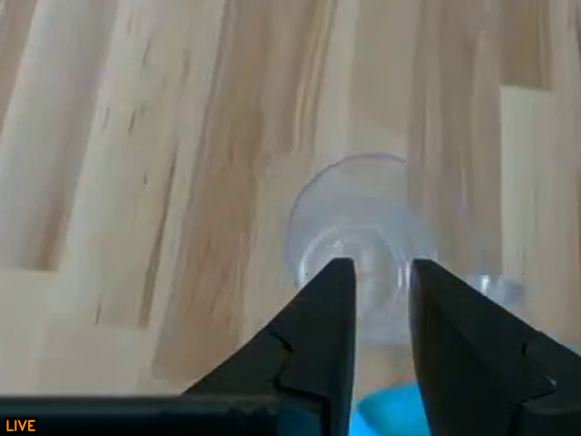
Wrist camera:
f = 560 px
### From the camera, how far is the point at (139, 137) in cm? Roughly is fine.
30

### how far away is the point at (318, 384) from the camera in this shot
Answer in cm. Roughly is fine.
6

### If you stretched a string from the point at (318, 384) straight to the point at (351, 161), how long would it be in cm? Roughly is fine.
25

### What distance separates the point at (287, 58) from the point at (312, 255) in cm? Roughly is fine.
11

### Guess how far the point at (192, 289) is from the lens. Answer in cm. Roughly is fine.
28

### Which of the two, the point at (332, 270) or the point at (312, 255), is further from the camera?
point at (312, 255)

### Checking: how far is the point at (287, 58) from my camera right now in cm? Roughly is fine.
32

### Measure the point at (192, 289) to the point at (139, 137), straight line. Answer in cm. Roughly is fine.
9

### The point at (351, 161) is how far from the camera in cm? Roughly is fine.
30

